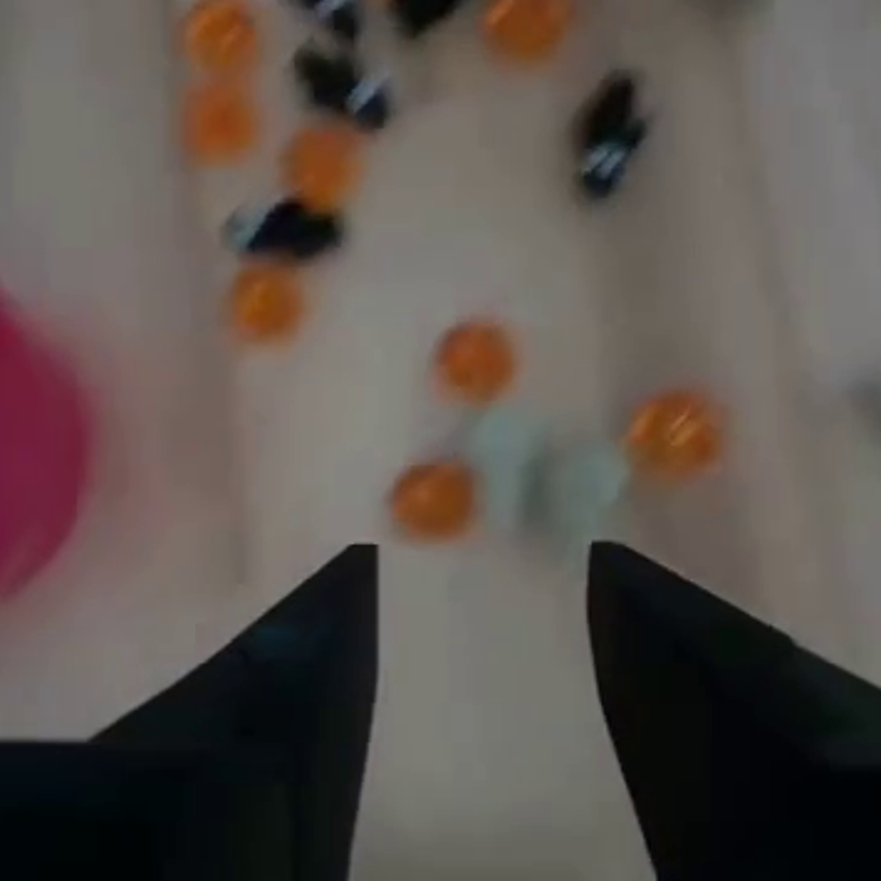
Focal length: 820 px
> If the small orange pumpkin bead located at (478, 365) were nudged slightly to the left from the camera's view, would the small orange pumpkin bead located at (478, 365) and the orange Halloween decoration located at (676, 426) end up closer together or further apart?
further apart
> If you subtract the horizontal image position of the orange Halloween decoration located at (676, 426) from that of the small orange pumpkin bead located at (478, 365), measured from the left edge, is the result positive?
no
